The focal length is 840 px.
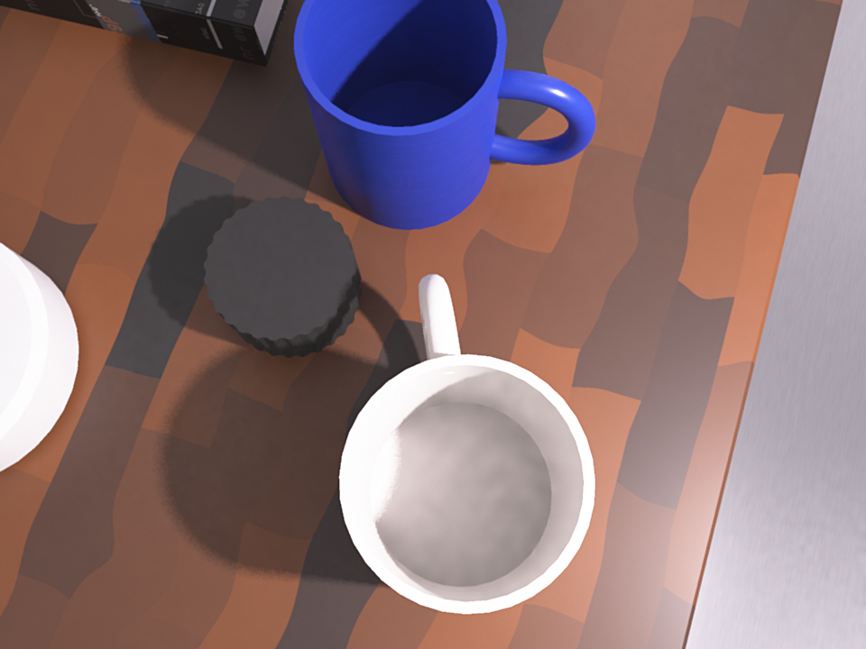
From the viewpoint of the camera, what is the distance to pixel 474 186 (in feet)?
1.118

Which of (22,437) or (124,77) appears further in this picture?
(124,77)

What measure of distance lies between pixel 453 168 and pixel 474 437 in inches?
4.09

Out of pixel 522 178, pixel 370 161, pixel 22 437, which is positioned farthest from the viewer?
pixel 522 178

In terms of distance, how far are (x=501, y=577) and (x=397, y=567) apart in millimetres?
51

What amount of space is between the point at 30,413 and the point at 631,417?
0.228 m

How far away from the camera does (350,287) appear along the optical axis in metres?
0.315

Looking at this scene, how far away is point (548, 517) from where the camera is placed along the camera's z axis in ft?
1.052

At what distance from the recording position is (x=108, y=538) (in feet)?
1.063

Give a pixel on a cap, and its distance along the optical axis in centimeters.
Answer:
(284, 277), 31.6 centimeters

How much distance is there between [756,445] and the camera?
1.189 m

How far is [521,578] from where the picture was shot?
27.1 cm

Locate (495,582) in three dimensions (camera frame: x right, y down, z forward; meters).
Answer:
(0.023, 0.093, 0.303)

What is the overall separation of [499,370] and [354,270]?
8.4 centimetres

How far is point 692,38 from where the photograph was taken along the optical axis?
37.5 centimetres

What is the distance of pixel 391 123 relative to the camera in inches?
14.23

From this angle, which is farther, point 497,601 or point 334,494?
point 334,494

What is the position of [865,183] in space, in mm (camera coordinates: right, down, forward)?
(660, -216, 1285)
